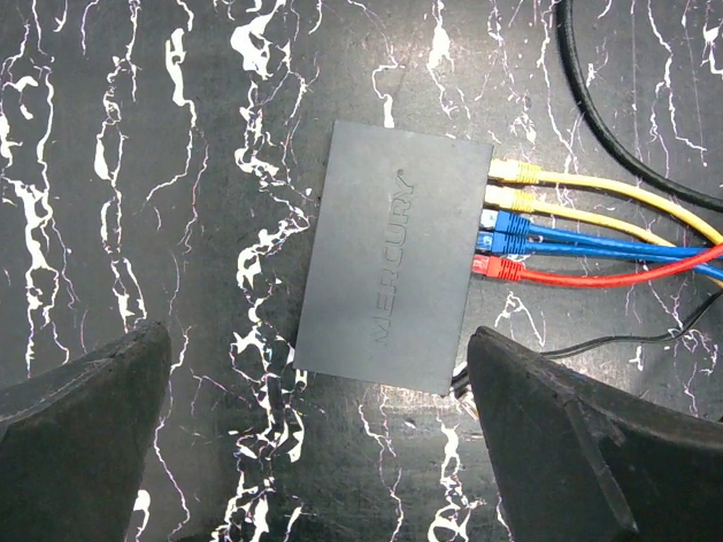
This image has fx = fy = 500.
Input: How far is the switch @ <392, 261> to the marbled table @ <77, 167>? Measure in cm. Leave out the unit.
Output: 22.6
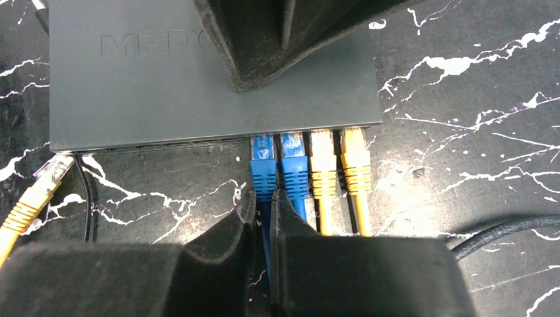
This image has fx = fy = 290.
Input: How far is pixel <303, 222> to the loose yellow plug @ <51, 170>? Measure in cm. Leave out the unit.
Output: 13.7
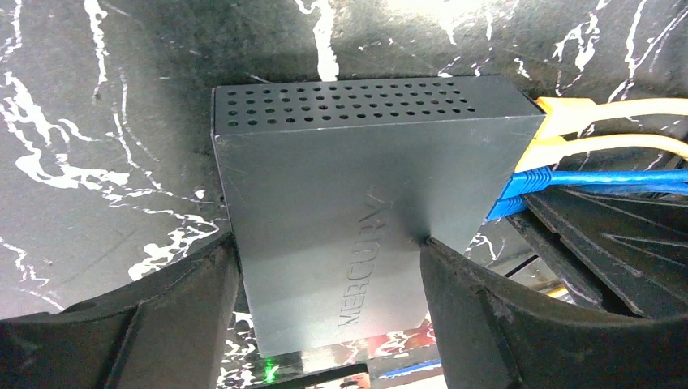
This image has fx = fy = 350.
Input: How far is pixel <483, 213> to the switch @ <341, 186>? Measure in cm. Leave out the unit.
Output: 6.5
